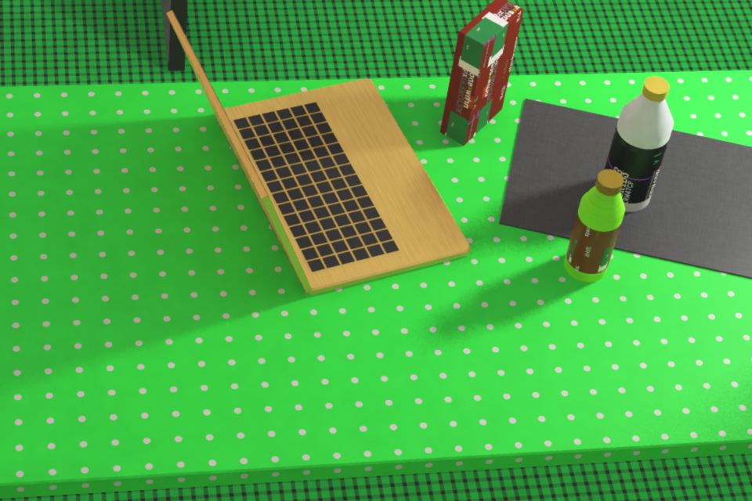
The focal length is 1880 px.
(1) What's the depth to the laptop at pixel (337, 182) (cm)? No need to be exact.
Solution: roughly 229 cm
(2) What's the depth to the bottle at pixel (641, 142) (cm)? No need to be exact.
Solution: roughly 224 cm
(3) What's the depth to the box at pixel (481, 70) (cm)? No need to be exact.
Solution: roughly 229 cm
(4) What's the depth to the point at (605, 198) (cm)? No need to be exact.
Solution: roughly 215 cm
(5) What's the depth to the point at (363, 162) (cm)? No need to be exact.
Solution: roughly 232 cm
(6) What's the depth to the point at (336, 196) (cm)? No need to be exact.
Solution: roughly 228 cm
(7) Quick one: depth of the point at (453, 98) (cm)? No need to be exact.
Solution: roughly 233 cm
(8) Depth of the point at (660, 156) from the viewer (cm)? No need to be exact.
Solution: roughly 227 cm
